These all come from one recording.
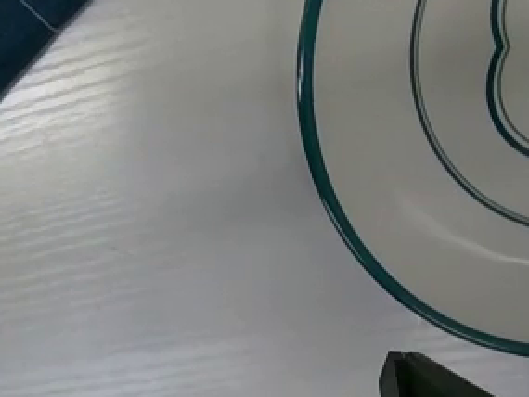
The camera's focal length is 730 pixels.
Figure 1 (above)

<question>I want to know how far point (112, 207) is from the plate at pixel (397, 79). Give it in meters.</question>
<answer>Around 0.098 m</answer>
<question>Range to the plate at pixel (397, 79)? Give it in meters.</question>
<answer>Around 0.230 m</answer>
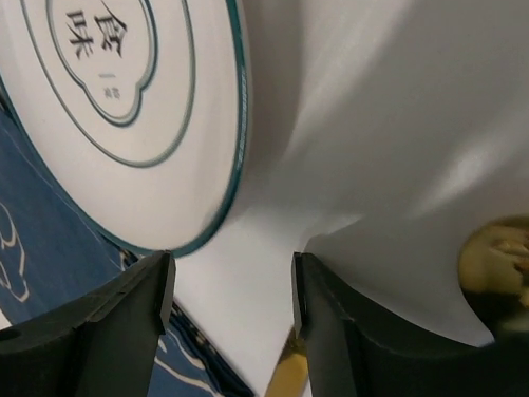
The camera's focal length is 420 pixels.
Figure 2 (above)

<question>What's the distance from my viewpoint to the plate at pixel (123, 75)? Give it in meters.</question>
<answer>Around 0.169 m</answer>
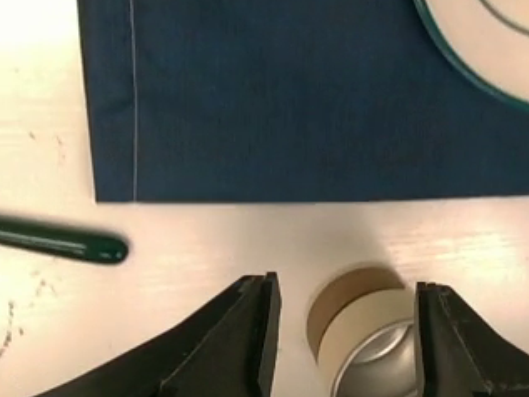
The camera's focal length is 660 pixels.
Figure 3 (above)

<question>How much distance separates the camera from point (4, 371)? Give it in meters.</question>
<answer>Around 0.351 m</answer>
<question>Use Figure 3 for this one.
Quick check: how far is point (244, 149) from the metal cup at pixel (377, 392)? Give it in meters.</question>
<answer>Around 0.148 m</answer>
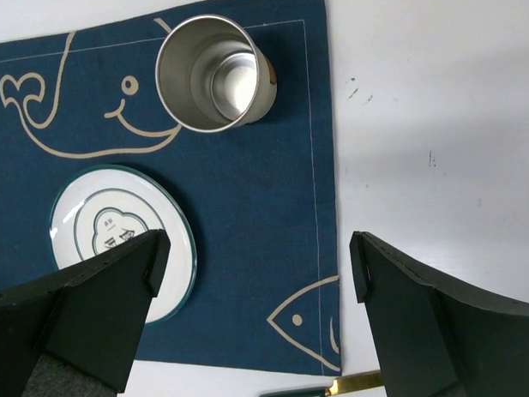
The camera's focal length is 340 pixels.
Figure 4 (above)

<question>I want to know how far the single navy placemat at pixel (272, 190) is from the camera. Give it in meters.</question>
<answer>Around 0.318 m</answer>
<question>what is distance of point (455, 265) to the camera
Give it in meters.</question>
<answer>Around 0.291 m</answer>
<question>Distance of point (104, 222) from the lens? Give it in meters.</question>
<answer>Around 0.369 m</answer>
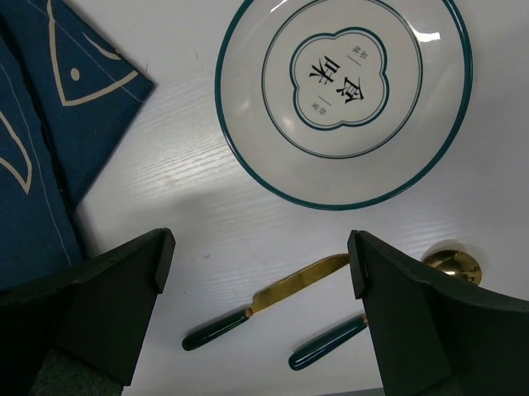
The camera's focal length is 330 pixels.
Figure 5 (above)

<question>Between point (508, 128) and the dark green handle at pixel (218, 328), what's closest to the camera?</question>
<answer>Point (508, 128)</answer>
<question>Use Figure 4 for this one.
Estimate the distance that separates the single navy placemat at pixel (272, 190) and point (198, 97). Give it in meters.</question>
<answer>Around 0.105 m</answer>
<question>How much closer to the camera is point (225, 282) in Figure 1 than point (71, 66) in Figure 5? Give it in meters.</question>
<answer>0.039 m</answer>
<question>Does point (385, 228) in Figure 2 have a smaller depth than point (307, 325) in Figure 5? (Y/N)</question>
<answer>Y</answer>
